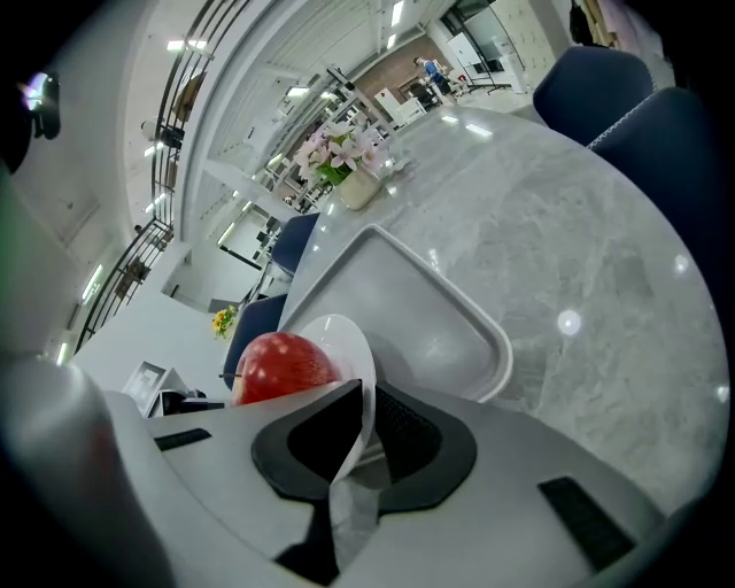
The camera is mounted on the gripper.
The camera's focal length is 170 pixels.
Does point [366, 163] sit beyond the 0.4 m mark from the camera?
No.
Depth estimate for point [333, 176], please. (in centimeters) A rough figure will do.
34 cm.
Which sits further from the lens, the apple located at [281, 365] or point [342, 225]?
Point [342, 225].
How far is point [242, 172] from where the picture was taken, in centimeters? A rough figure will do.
194 cm.
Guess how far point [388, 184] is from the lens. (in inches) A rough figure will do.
14 in.
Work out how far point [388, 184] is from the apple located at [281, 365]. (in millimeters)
406 mm.
